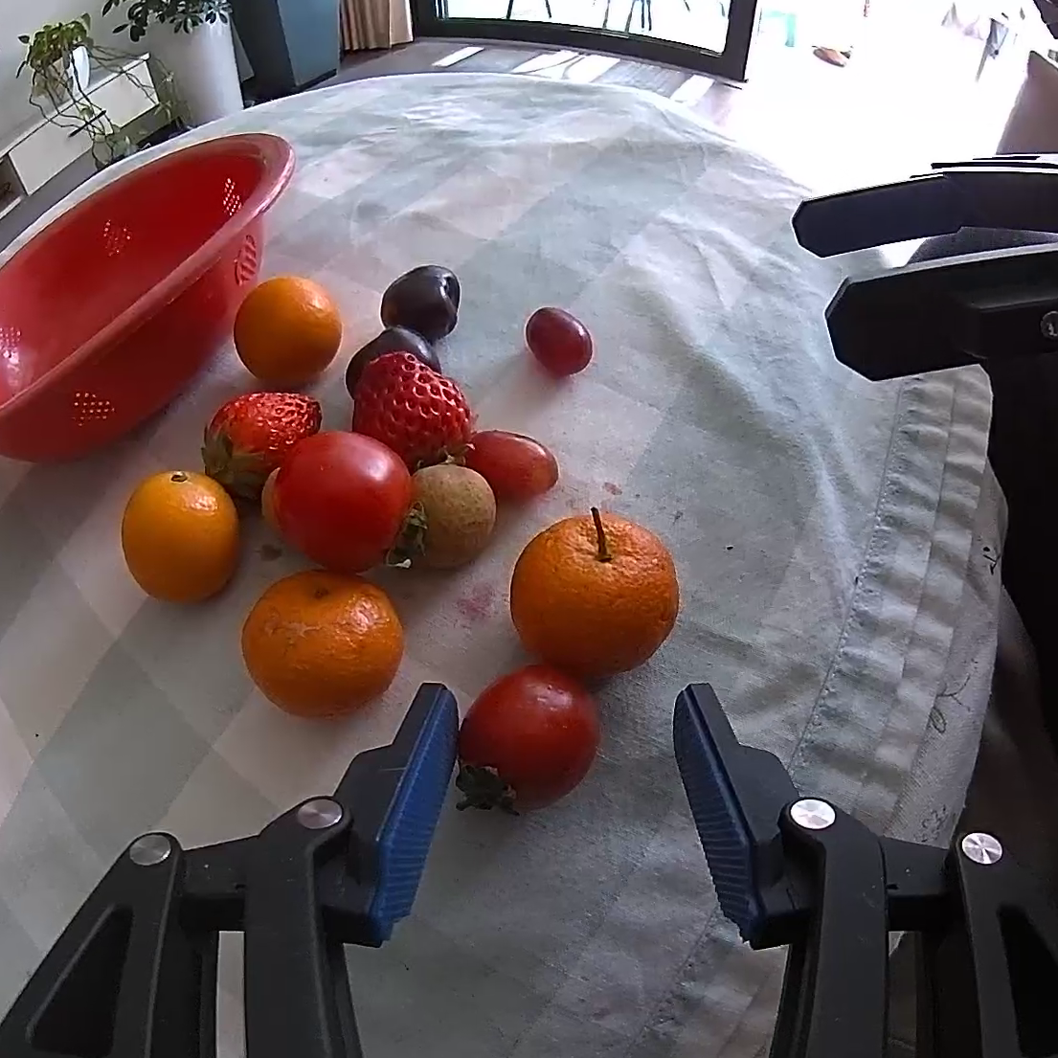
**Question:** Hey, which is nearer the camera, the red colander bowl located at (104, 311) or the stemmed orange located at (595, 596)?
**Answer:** The stemmed orange

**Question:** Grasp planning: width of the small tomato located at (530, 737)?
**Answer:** 2.8 centimeters

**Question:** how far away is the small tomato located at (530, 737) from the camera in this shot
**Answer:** 11.4 centimeters

